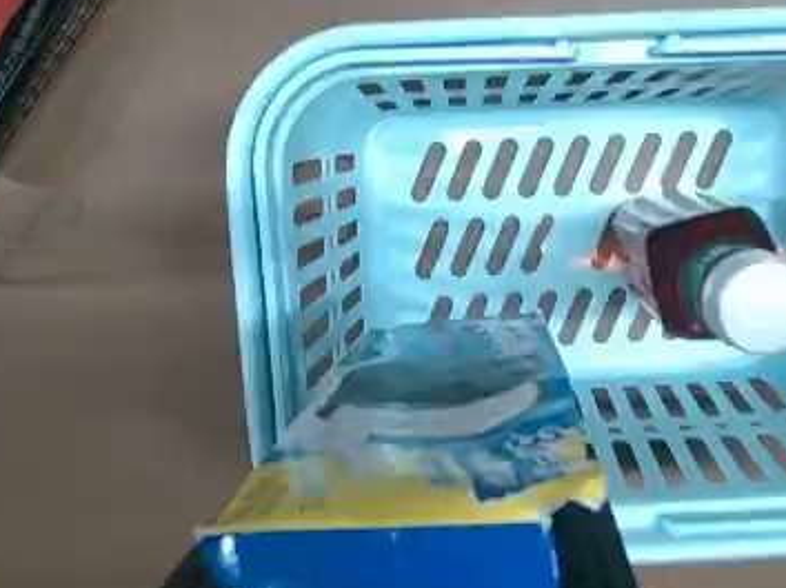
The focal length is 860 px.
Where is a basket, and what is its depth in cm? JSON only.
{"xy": [429, 169], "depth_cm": 52.2}
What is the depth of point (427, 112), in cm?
50.8
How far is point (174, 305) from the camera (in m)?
0.54
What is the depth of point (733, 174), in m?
0.53
